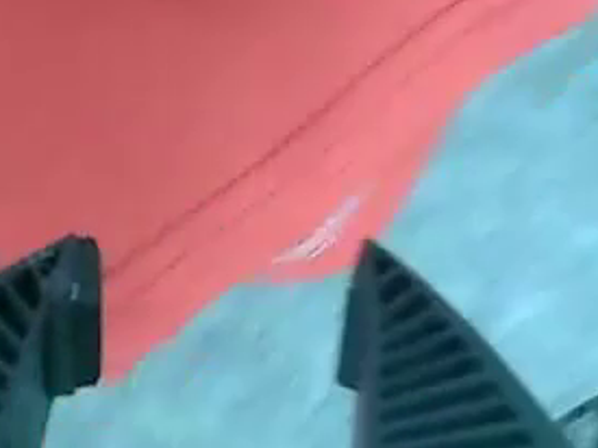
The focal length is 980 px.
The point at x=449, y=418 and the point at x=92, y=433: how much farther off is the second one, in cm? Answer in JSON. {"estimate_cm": 17.5}
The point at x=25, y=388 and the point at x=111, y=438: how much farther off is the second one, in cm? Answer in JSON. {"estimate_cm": 17.1}
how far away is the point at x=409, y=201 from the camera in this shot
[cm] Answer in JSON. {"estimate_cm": 29.8}
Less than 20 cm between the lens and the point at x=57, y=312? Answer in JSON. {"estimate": true}
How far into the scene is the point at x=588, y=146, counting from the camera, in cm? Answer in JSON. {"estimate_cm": 31.4}
